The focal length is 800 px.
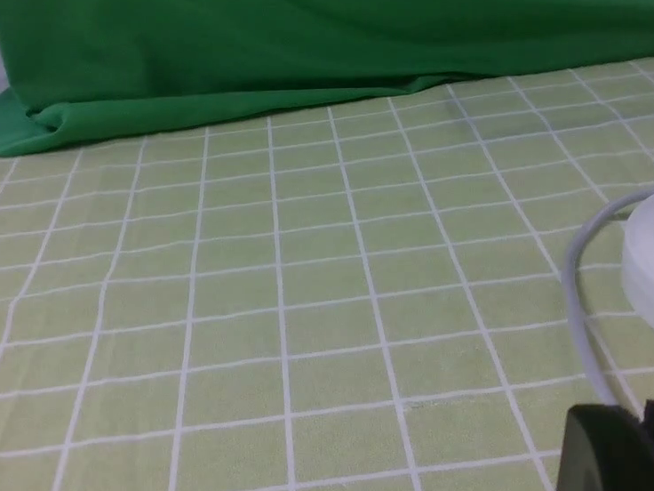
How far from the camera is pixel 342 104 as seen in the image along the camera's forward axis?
2.076 ft

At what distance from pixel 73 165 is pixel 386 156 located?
0.236m

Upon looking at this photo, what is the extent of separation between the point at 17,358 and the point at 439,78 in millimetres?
386

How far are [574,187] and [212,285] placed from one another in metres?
0.223

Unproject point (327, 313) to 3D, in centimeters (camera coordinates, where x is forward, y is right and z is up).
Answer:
(41.0, 0.0, -3.5)

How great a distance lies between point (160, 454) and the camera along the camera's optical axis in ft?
1.120

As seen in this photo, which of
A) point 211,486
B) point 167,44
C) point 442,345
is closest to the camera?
point 211,486

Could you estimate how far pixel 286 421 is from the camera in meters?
0.348

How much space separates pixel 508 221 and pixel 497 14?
220mm

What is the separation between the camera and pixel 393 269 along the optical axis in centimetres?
43.4

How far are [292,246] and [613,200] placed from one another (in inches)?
7.26

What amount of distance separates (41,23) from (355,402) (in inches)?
15.94

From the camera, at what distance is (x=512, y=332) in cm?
37.8

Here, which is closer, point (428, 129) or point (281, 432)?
point (281, 432)

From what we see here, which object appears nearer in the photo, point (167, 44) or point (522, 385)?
point (522, 385)

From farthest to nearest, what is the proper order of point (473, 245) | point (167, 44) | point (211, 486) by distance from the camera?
point (167, 44), point (473, 245), point (211, 486)

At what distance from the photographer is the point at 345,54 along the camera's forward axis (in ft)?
2.062

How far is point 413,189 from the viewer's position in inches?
19.88

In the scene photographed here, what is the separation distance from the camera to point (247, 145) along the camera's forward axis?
0.593 meters

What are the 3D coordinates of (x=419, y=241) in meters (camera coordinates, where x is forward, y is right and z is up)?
(0.455, 0.053, 0.002)

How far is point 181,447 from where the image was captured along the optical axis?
0.343m

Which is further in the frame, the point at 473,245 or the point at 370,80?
the point at 370,80

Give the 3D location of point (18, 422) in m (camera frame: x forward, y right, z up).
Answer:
(0.370, -0.142, -0.081)
